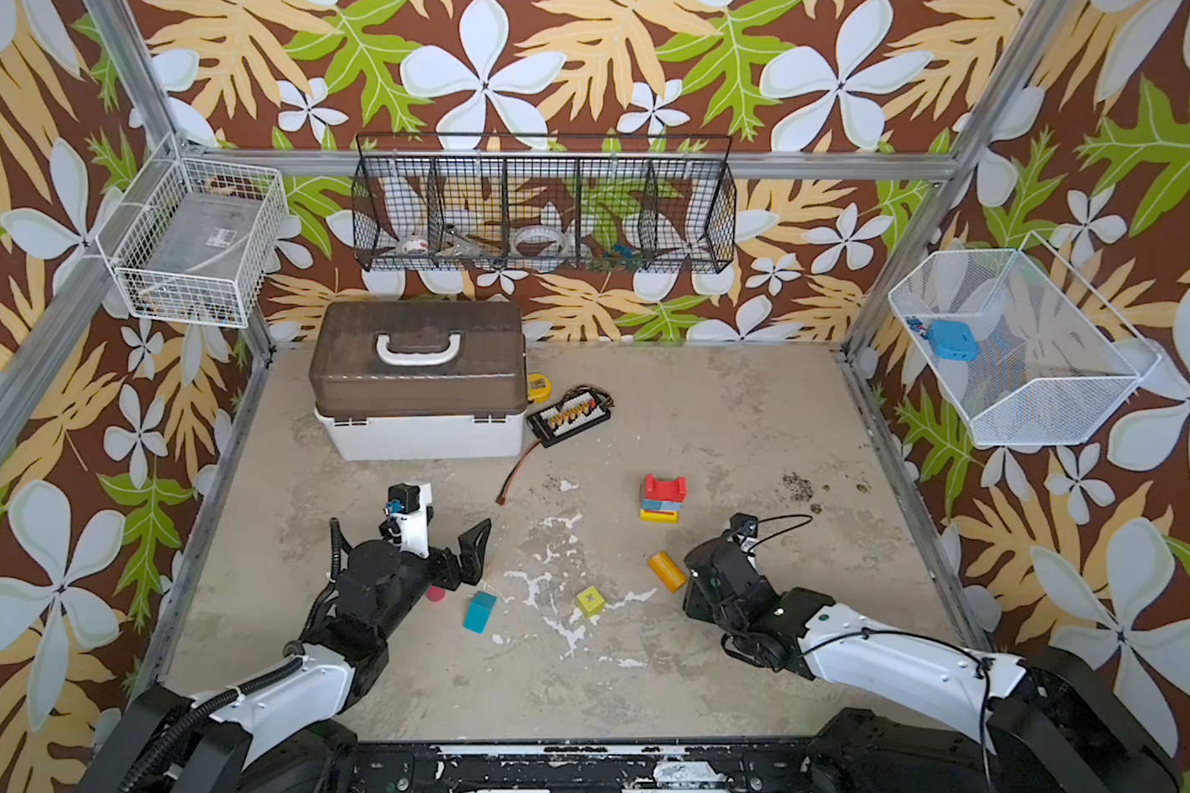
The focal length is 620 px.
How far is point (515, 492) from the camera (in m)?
1.021
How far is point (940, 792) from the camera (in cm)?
54.8
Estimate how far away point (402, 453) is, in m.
1.036
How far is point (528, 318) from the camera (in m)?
1.227
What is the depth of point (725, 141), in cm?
91.6
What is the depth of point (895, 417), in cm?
114.2
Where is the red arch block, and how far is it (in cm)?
(654, 488), 95.1 cm
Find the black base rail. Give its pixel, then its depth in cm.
(689, 777), 76.4 cm
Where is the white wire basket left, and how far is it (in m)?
(195, 239), 0.873 m
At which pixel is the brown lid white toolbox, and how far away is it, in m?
(425, 382), 0.891 m
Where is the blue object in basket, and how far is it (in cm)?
(953, 340), 87.6 cm
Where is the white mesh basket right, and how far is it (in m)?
(1053, 361), 0.786 m
